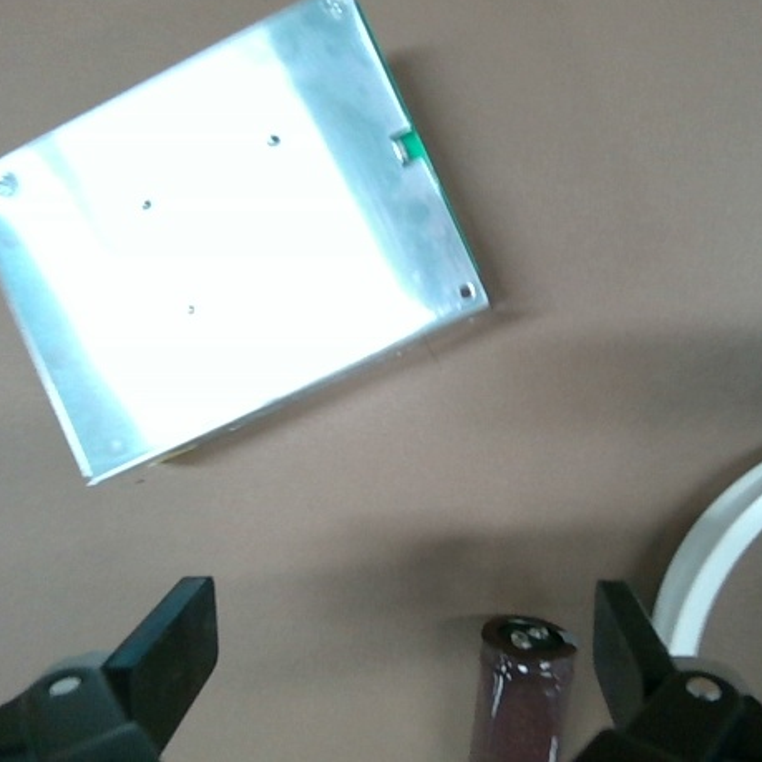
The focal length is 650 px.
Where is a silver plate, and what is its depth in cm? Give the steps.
Pixel: (226, 239)
Endpoints: (19, 330), (420, 141)
Span in pixels = sqrt((420 - 19)^2 + (330 - 141)^2) = 443 px
Real span ≈ 13.0 cm
Distance = focal length * real span / span in pixels = 650 * 13.0 / 443 = 19.1 cm
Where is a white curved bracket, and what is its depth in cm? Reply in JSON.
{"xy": [737, 522], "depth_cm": 18.5}
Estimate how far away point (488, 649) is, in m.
0.199
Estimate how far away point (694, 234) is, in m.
0.209
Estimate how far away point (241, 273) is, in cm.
18.3
